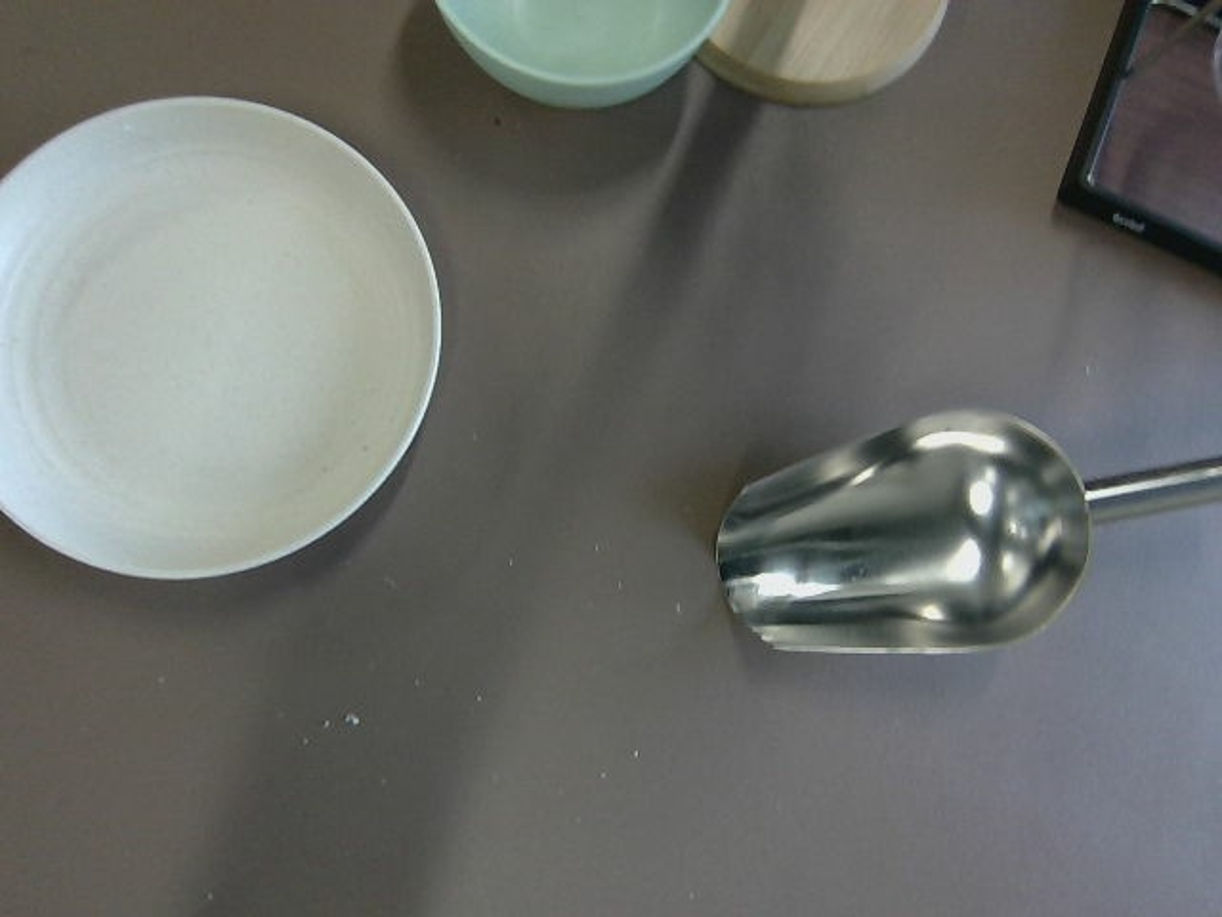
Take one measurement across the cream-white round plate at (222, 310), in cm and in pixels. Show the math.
Actual span ≈ 20.2 cm
Edge pixels: (219, 100), (219, 574)
Apparent span = 574 - 100 = 474 px
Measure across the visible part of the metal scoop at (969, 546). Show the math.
Actual span ≈ 9.9 cm
Edge pixels: (969, 411), (969, 650)
Apparent span = 650 - 411 = 239 px
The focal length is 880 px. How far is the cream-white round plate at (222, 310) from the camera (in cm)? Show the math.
Depth = focal length * actual span / apparent span = 880 * 20.2 / 474 = 37.5 cm
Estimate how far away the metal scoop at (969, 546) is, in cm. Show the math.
Depth = focal length * actual span / apparent span = 880 * 9.9 / 239 = 36.5 cm
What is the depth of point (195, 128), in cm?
38.2
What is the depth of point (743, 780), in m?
0.38
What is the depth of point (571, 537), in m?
0.39
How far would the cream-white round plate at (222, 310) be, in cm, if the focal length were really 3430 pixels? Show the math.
Depth = focal length * actual span / apparent span = 3430 * 20.2 / 474 = 146.2 cm
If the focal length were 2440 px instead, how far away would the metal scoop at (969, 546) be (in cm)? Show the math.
Depth = focal length * actual span / apparent span = 2440 * 9.9 / 239 = 101.1 cm
